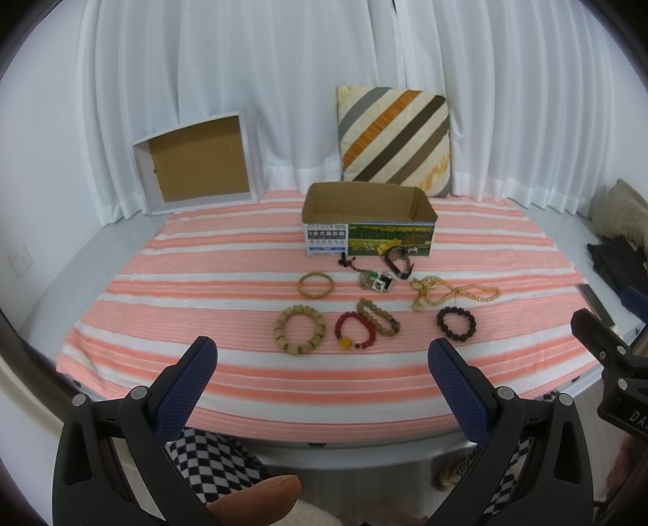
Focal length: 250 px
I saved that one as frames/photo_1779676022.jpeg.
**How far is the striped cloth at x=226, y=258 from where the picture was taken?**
roughly 0.551 m

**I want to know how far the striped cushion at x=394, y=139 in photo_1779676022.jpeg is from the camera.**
roughly 0.697 m

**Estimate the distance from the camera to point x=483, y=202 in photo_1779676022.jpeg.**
roughly 0.786 m

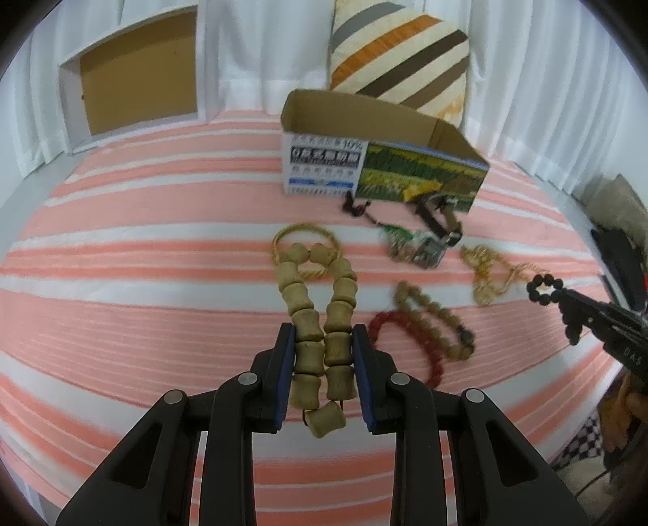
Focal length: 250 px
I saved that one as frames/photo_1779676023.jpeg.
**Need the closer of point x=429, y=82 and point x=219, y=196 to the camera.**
point x=219, y=196

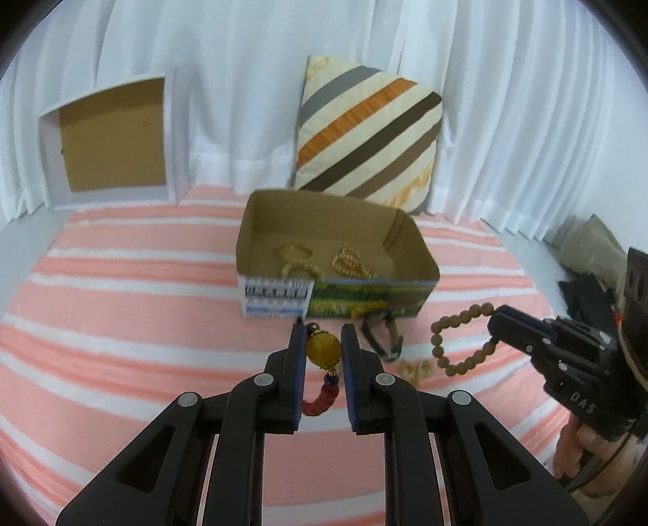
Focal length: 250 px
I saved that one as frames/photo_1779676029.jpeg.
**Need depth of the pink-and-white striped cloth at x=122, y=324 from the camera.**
roughly 0.261 m

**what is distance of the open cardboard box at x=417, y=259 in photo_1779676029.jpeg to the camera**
roughly 0.415 m

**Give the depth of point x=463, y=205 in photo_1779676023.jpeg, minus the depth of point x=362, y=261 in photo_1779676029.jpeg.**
-0.148 m

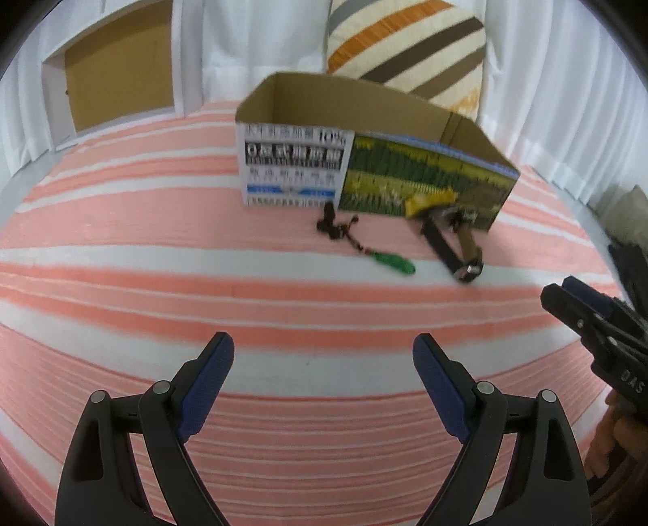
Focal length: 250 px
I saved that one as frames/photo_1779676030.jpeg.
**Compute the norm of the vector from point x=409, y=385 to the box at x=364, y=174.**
roughly 0.161 m

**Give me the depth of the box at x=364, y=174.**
roughly 0.194 m

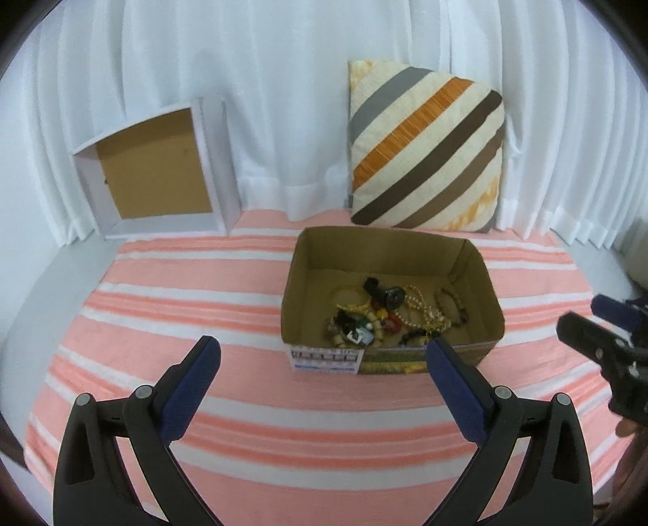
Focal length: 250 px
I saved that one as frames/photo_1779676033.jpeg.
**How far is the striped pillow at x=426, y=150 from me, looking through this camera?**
roughly 0.442 m

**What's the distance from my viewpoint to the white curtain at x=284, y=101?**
roughly 0.422 m

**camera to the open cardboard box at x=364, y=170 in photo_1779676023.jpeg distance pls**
roughly 0.273 m

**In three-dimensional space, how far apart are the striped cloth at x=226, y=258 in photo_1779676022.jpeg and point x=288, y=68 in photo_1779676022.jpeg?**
roughly 0.618 m

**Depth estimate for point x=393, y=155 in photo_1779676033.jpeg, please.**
roughly 0.458 m

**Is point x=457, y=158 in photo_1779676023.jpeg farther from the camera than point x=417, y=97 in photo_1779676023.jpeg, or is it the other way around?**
point x=417, y=97 in photo_1779676023.jpeg

